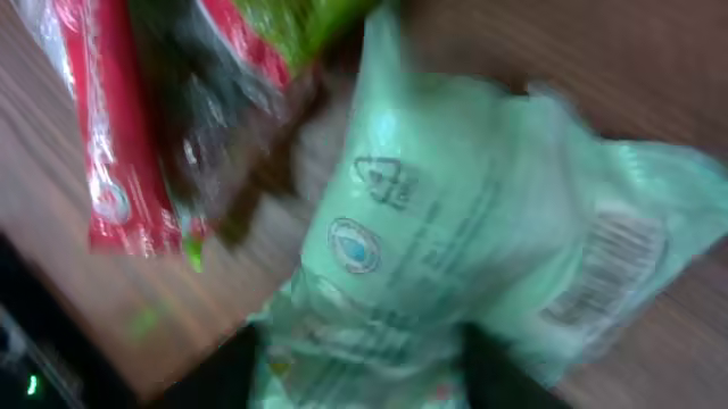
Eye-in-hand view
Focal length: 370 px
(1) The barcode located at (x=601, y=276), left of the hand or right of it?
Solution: Right.
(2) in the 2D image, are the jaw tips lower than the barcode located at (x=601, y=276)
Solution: Yes.
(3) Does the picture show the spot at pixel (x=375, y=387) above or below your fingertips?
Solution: Below.
